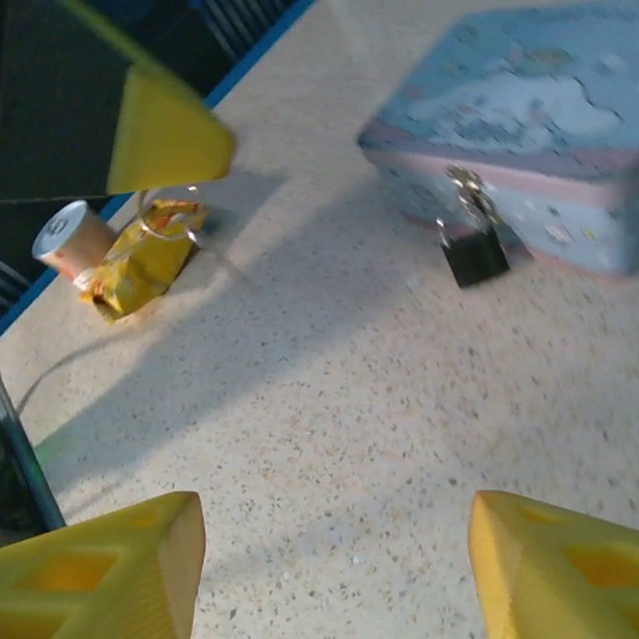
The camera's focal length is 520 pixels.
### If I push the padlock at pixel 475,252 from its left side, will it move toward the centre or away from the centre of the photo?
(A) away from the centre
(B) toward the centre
A

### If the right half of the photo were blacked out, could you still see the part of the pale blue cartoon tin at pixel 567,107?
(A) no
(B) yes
A

